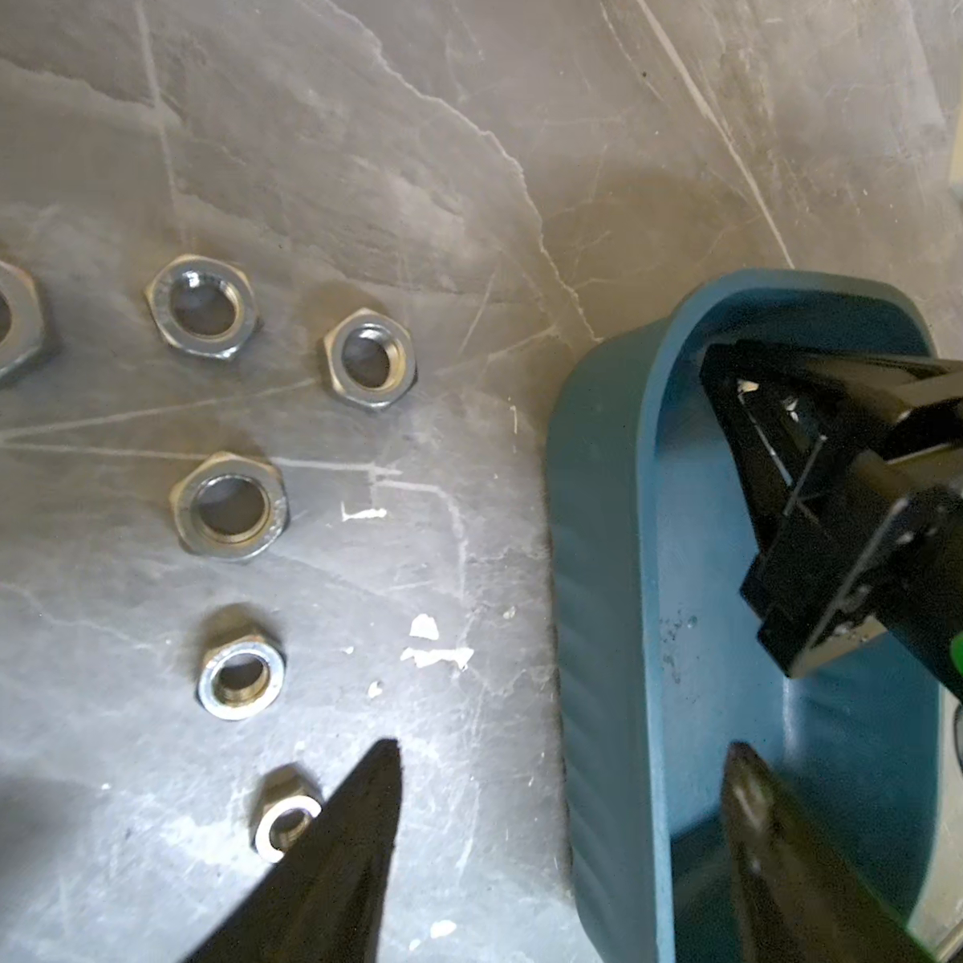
Question: If this picture were projected onto a screen, which side would the small nut located at (204, 309) be on for the audience in front: left or right?
Answer: left

Question: Nudging the small nut located at (204, 309) so it sits further from the image's vertical centre line means moving it which way, right or left?
Answer: left

